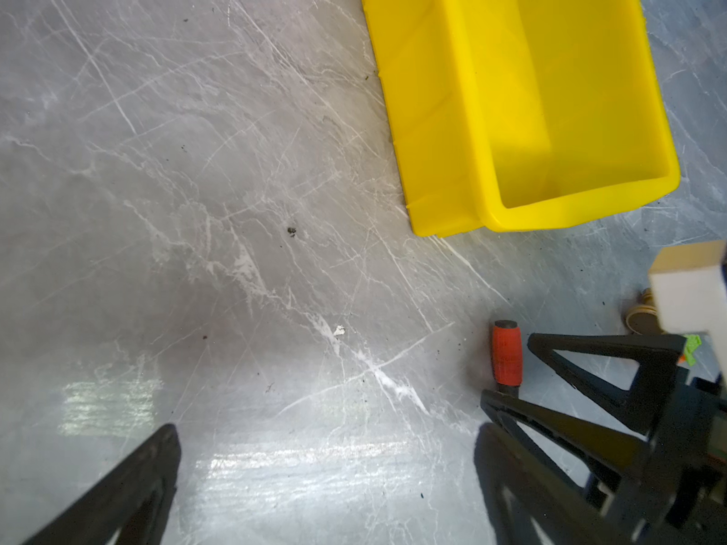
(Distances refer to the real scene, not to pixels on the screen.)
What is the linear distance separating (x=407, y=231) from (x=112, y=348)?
19.0cm

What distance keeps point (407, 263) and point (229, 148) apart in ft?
0.449

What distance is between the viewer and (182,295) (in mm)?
159

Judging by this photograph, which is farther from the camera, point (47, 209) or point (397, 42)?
point (397, 42)

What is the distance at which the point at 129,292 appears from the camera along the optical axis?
0.149 m

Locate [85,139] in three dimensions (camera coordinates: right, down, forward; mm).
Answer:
(-146, -65, 145)

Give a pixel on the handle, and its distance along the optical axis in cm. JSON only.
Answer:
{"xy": [507, 353], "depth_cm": 23.6}

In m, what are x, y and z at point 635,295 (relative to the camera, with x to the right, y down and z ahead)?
(0.270, 0.021, 0.336)

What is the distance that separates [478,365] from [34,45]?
0.326 meters

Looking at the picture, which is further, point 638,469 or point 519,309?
point 519,309

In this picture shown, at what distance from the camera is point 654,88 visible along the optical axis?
0.231m

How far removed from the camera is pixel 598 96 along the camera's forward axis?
255mm

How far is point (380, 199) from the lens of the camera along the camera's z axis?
218 mm

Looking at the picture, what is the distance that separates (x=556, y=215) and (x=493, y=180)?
0.151 ft

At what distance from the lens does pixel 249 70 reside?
0.185 metres

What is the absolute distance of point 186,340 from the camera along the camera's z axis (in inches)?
6.24

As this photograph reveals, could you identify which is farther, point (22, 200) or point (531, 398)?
point (531, 398)

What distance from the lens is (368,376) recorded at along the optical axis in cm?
20.3
